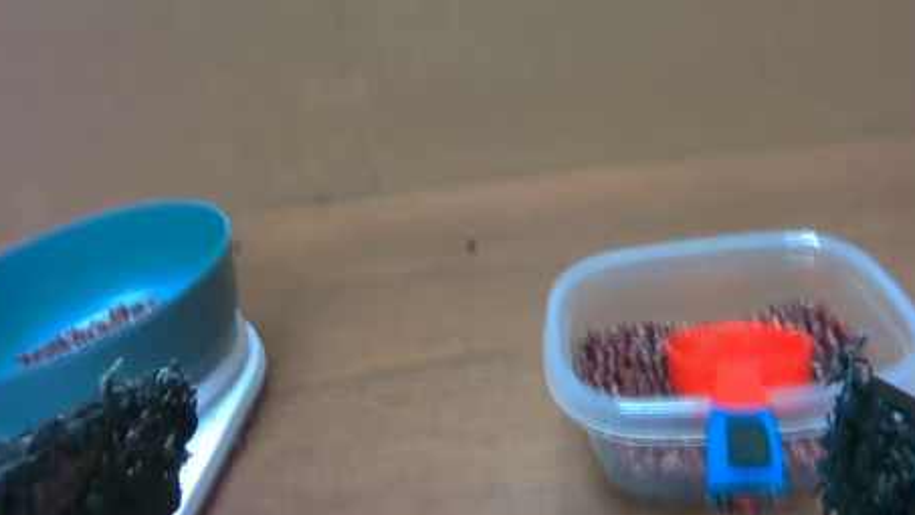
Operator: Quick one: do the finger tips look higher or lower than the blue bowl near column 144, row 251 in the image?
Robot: Lower
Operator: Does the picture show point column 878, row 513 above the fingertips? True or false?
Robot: False
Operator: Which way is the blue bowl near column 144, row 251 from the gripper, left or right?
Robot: left
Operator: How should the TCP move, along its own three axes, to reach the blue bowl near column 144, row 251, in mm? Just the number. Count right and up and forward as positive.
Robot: -250, -161, 296
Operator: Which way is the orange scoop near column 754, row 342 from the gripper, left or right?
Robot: right
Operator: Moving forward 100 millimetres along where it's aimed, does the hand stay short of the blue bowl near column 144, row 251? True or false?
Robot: True
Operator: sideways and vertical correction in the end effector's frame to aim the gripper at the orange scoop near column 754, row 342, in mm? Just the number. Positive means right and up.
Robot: 113, -139
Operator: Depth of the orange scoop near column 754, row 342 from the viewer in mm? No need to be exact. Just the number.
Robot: 316
